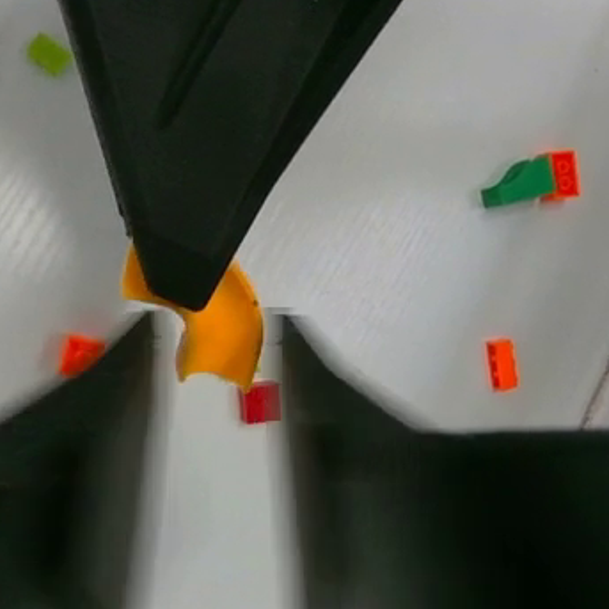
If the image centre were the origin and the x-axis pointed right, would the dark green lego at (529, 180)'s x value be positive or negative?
Positive
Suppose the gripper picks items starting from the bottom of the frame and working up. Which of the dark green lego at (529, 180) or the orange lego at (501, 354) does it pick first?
The orange lego
